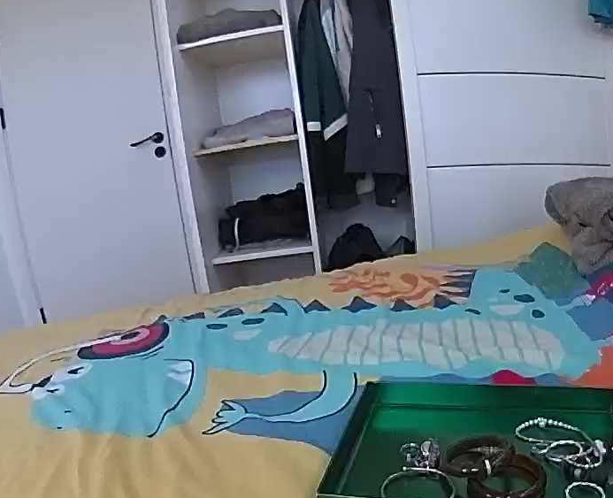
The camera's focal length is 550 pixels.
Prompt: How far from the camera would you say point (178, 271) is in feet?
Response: 7.9 feet

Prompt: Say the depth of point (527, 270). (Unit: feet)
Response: 3.6 feet

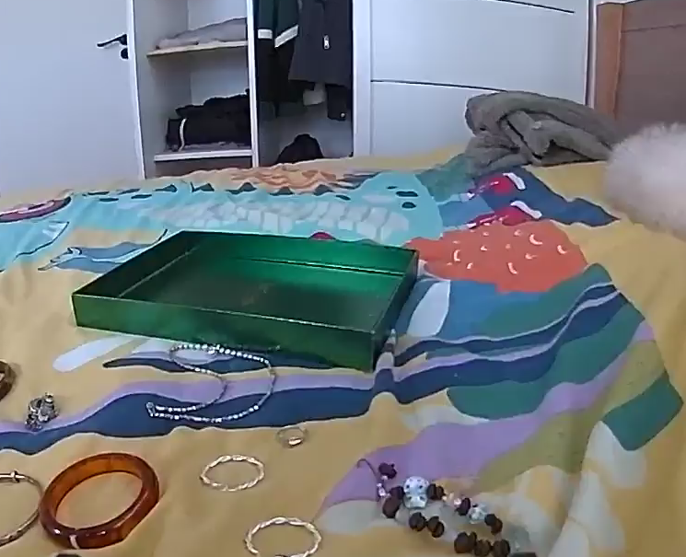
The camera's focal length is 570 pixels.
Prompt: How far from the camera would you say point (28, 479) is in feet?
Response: 1.0 feet

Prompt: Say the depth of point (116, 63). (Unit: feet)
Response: 7.3 feet

